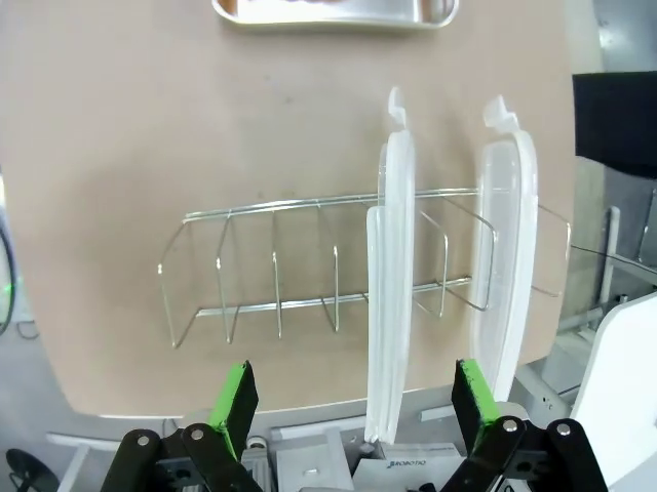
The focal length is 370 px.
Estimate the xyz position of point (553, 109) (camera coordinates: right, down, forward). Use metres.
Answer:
(0.215, -0.137, 0.280)

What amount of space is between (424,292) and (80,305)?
337 mm

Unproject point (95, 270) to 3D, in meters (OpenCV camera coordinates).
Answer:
(-0.215, 0.012, 0.315)

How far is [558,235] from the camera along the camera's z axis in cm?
31.3

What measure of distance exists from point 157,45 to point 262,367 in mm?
308

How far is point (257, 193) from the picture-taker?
0.982 feet

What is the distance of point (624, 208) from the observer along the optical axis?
119.6 cm

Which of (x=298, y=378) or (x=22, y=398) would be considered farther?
(x=22, y=398)

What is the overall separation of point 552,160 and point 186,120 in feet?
1.072

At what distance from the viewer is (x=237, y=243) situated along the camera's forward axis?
1.019 ft

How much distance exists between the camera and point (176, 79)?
271 mm

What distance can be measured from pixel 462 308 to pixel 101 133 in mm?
365

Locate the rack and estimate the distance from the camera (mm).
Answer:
(307,272), 317 mm

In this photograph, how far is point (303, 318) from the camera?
329 millimetres

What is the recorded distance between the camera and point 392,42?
10.48 inches

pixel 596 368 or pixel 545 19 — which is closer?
pixel 545 19

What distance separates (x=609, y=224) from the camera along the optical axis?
47.88 inches

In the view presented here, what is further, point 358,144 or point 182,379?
point 182,379
